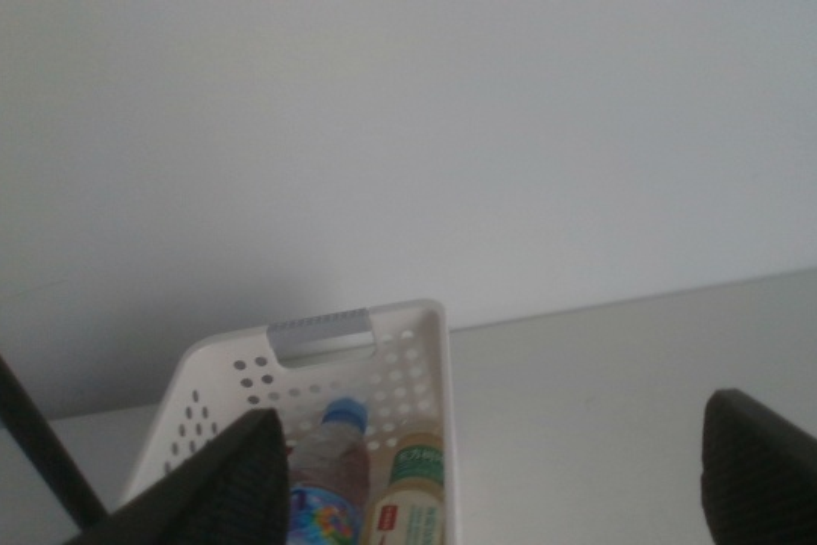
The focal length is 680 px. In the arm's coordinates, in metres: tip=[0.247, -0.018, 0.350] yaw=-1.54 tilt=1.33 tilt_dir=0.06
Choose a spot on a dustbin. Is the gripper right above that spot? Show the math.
Dustbin: at (430, 341)
Spot straight below the gripper: below the picture
Gap right in the picture ≈ -0.067 m
Gap up in the picture ≈ 0.290 m
Picture right, in the arm's axes = (cos(yaw), sin(yaw)) = (cos(-1.54), sin(-1.54)) = (0.031, -1.000)
Picture up, in the arm's axes = (-sin(yaw), cos(yaw)) = (1.000, 0.031)
Move = gap right × picture right + gap up × picture up = -0.067 × (0.031, -1.000) + 0.290 × (1.000, 0.031) = (0.288, 0.076) m
Goal = tip + move = (0.247, -0.018) + (0.288, 0.076) = (0.535, 0.058) m
Length of the move = √(0.288² + 0.076²) = 0.298 m
Lined up (within 0.02 m)? 0.298 ≥ 0.02, so no
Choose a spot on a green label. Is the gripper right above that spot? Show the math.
Green label: at (416, 462)
Spot straight below the gripper: below the picture
Gap right in the picture ≈ -0.081 m
Gap up in the picture ≈ 0.224 m
Picture right, in the arm's axes = (cos(yaw), sin(yaw)) = (cos(-1.54), sin(-1.54)) = (0.031, -1.000)
Picture up, in the arm's axes = (-sin(yaw), cos(yaw)) = (1.000, 0.031)
Move = gap right × picture right + gap up × picture up = -0.081 × (0.031, -1.000) + 0.224 × (1.000, 0.031) = (0.221, 0.088) m
Goal = tip + move = (0.247, -0.018) + (0.221, 0.088) = (0.468, 0.070) m
Length of the move = √(0.221² + 0.088²) = 0.238 m
Lined up (within 0.02 m)? 0.238 ≥ 0.02, so no
